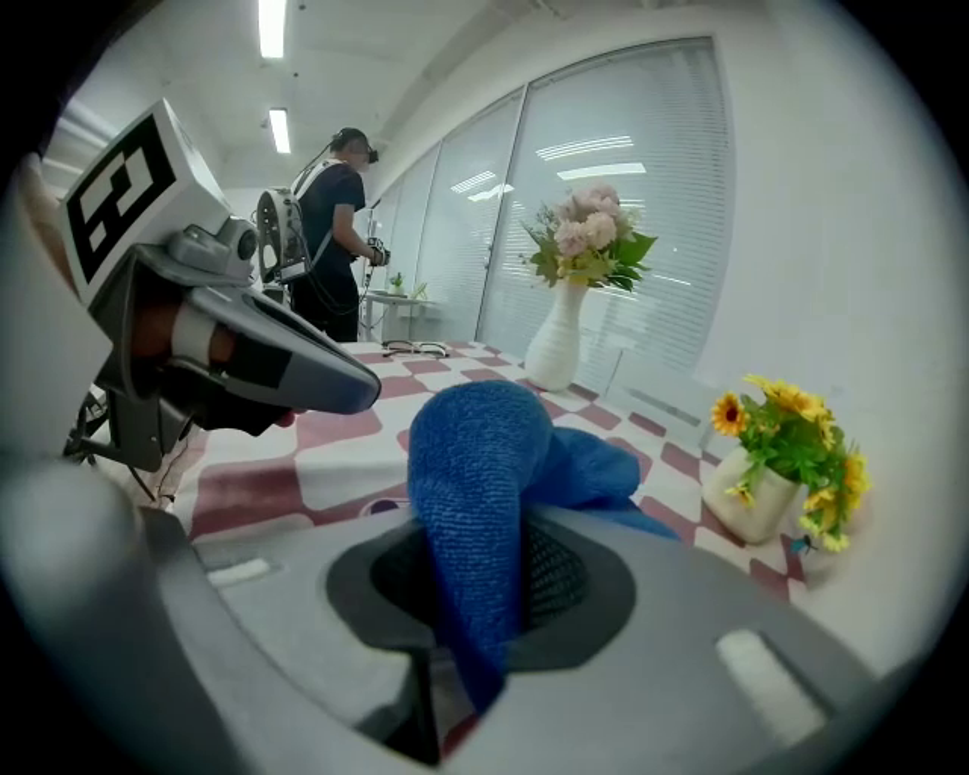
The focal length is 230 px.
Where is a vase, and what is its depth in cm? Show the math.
Position in the image: (553, 351)
Endpoints: (537, 332), (579, 339)
Span in pixels = sqrt((579 - 537)^2 + (339 - 332)^2) = 43 px
Actual span: about 7.5 cm
Depth = focal length * actual span / span in pixels = 230 * 7.5 / 43 = 40.1 cm
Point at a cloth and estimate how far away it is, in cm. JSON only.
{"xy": [489, 453], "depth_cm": 8.5}
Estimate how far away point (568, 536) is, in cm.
6.8
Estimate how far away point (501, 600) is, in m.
0.067
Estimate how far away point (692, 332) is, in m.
0.534
